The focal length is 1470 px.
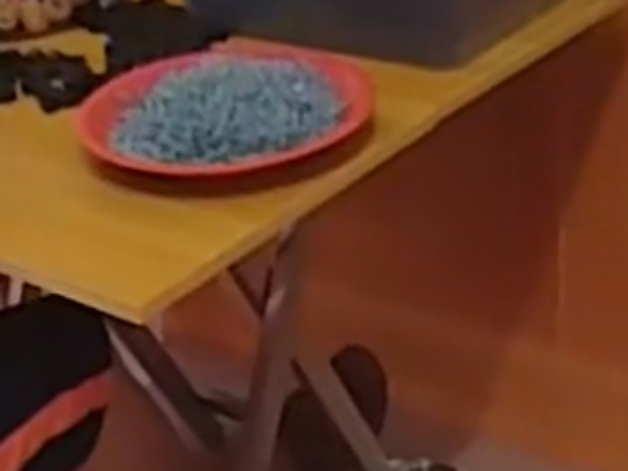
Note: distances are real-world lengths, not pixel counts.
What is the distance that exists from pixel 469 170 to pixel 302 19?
35.9cm

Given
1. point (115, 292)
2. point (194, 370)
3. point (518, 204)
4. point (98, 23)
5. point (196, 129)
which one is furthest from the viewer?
point (194, 370)

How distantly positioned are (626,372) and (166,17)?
1.795 ft

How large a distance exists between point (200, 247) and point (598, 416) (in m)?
0.660

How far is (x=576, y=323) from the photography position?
143.5cm

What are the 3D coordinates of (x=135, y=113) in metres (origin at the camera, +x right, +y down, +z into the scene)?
(-0.121, -0.083, 0.993)

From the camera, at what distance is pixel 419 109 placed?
1029 millimetres

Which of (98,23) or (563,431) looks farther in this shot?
(563,431)

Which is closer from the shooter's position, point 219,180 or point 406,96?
point 219,180

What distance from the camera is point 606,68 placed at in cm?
137.2

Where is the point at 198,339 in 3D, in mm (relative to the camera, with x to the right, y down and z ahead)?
(-138, 124, 1747)

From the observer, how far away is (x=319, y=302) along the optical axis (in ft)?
4.818

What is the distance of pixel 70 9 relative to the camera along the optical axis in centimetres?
124.0

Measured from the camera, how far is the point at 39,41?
121.7 centimetres

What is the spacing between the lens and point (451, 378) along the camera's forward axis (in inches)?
58.95

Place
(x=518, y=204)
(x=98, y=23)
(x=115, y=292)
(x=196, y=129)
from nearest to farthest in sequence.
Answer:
(x=115, y=292), (x=196, y=129), (x=98, y=23), (x=518, y=204)

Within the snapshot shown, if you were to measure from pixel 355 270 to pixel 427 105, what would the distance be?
17.43 inches

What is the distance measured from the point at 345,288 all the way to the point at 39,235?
0.590 meters

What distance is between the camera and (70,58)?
1179 mm

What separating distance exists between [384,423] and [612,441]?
0.756 ft

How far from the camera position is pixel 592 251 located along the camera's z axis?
1.415 metres

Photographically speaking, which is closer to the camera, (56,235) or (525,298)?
(56,235)

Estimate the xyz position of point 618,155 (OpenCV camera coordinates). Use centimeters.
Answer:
(28.2, -7.4, 137.9)
